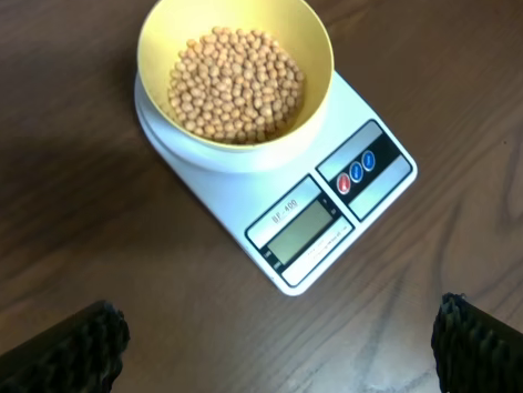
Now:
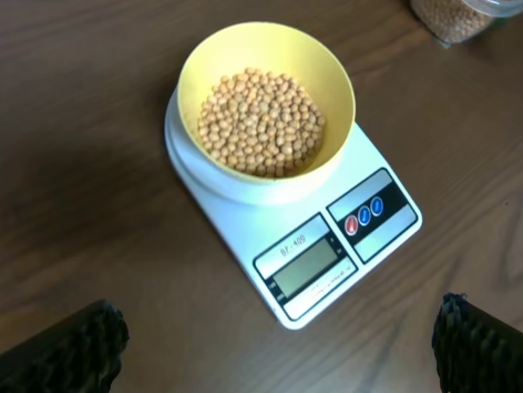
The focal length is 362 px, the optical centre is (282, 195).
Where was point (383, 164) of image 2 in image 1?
[372, 115]
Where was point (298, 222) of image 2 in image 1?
[287, 187]
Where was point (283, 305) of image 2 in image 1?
[280, 273]
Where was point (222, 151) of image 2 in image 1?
[197, 121]
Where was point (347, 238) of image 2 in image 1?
[340, 197]
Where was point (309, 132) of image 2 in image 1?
[288, 90]
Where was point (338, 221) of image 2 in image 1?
[329, 181]
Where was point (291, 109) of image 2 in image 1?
[267, 67]
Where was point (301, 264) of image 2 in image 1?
[296, 229]
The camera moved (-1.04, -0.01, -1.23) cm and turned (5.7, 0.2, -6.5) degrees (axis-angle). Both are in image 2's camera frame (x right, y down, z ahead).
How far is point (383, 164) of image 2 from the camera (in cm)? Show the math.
Same point in image 1: (372, 115)
Lens distortion: small
With the camera's turn undone = (372, 115) rotated by (-5.7, -0.2, 6.5) degrees = (376, 162)
Disparity in x = 376 - 383 = -7 px, too small to triangulate
Estimated depth: about 31.2 cm
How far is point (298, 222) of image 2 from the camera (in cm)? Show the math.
Same point in image 1: (287, 187)
Lens distortion: small
With the camera's turn undone = (287, 187) rotated by (-5.7, -0.2, 6.5) degrees = (285, 224)
Disparity in x = 285 - 298 = -13 px
Pixels from centre = 285 - 282 = 3 px
Depth = (focal length * move right - pixels from centre * move ahead) / disparity = (362 * (-1.04) - 3 * (-1.23)) / (-13) = (-376.48 - (-3.69)) / (-13) = -372.79 / (-13) = 28.7 cm
